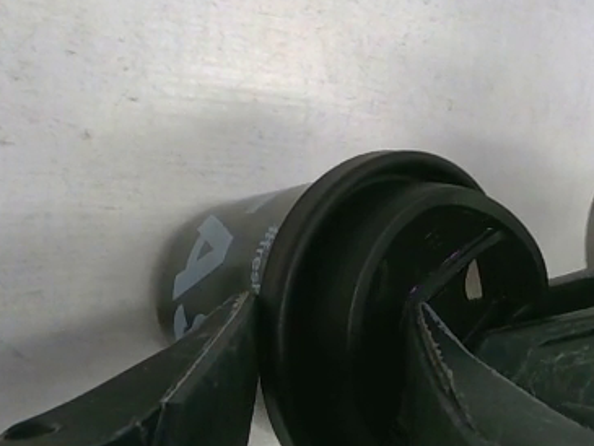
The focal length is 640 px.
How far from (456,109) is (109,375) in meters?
0.21

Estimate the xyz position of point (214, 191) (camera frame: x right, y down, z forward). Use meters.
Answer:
(-0.029, -0.011, 0.234)

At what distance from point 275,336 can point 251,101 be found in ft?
0.42

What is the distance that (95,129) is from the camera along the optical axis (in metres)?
0.21

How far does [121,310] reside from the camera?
0.21 metres

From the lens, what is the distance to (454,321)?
0.16 metres

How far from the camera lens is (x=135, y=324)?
0.22 meters

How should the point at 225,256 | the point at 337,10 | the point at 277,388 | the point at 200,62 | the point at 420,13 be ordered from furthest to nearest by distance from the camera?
the point at 420,13, the point at 337,10, the point at 200,62, the point at 225,256, the point at 277,388

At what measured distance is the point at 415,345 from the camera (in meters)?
0.12

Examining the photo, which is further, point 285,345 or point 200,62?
point 200,62

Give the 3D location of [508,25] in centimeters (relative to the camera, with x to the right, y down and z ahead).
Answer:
(11.8, -11.0, 34.9)

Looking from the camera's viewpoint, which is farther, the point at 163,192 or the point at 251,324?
the point at 163,192

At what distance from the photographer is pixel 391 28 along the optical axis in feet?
0.95

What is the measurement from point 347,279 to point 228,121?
11.8 cm

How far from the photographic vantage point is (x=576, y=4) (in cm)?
39.6

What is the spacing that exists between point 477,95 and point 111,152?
0.661ft

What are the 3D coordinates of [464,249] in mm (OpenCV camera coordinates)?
(43, 7, 160)

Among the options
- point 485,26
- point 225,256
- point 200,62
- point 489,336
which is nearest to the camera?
point 489,336

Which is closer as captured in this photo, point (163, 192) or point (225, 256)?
point (225, 256)

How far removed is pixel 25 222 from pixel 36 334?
0.111 feet

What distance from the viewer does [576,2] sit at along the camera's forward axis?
1.301ft

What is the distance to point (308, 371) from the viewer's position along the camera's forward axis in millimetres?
140

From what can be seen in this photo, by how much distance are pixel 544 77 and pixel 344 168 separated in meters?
0.27
